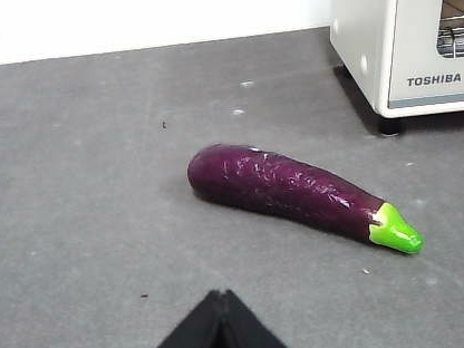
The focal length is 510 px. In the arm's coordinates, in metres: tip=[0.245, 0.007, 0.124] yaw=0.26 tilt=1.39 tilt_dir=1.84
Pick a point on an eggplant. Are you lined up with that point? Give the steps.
Eggplant: at (242, 176)
Going straight down, the gripper lands: below the image
Gap right in the image ≈ 0.009 m
Gap up in the image ≈ 0.220 m
Image right, in the arm's axes = (cos(yaw), sin(yaw)) = (cos(0.26), sin(0.26)) = (0.966, 0.257)
Image up, in the arm's axes = (-sin(yaw), cos(yaw)) = (-0.257, 0.966)
Move = gap right × image right + gap up × image up = 0.009 × (0.966, 0.257) + 0.220 × (-0.257, 0.966) = (-0.048, 0.215) m
Target = tip + move = (0.245, 0.007) + (-0.048, 0.215) = (0.197, 0.222) m
Length of the move = √((-0.048)² + 0.215²) = 0.220 m
Lined up (within 0.02 m)? 0.220 ≥ 0.02, so no
